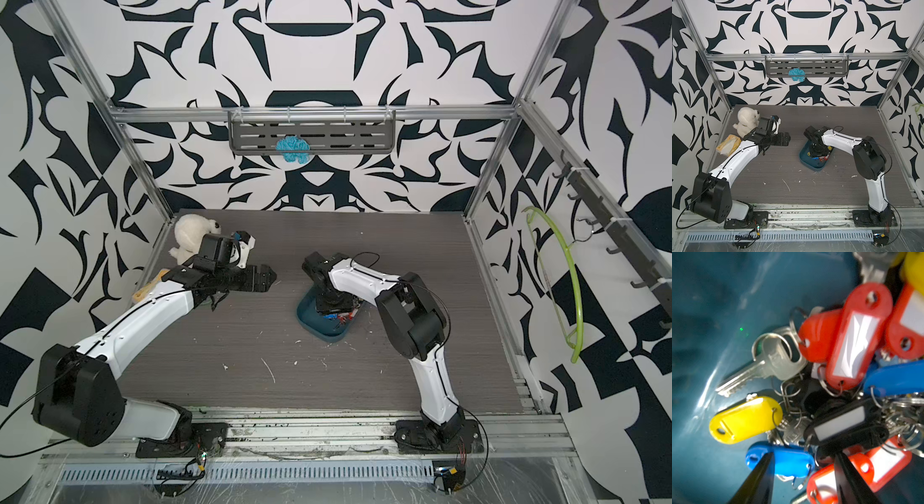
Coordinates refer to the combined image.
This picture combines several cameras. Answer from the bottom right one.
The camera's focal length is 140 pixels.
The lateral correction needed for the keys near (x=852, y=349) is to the right.
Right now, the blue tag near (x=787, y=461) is 0.6 in from the gripper tips.
